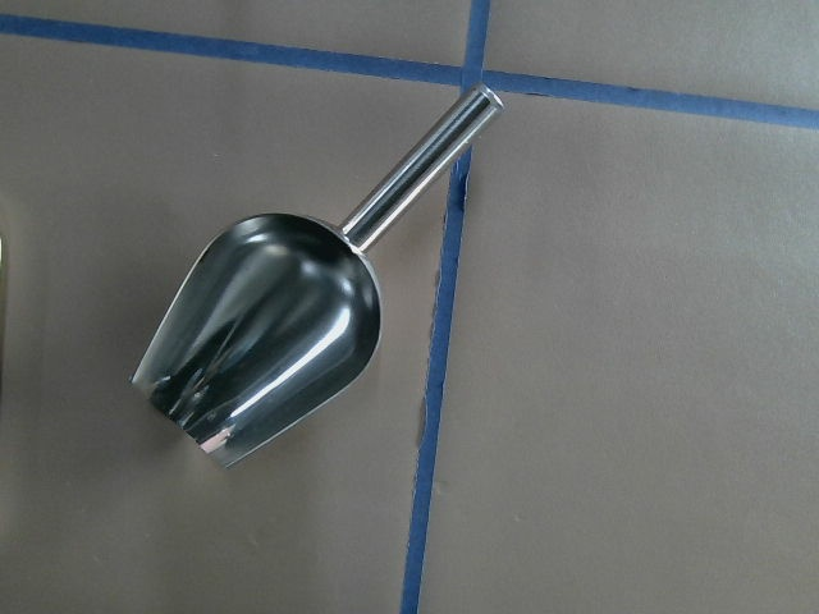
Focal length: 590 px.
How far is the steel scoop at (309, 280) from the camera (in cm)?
30.2
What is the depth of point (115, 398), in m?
0.332
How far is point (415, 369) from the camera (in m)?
0.334
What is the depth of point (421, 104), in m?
0.321
